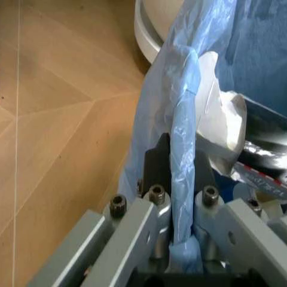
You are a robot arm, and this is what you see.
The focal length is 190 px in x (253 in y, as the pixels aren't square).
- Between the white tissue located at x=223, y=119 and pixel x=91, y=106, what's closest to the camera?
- The white tissue located at x=223, y=119.
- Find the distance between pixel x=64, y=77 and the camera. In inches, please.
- 23.1 inches.
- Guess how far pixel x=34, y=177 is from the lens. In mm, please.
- 460 millimetres.
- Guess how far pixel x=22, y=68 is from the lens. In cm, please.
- 58.8 centimetres.
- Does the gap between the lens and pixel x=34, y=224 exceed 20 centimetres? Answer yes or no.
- Yes.
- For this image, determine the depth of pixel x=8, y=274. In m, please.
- 0.382 metres.
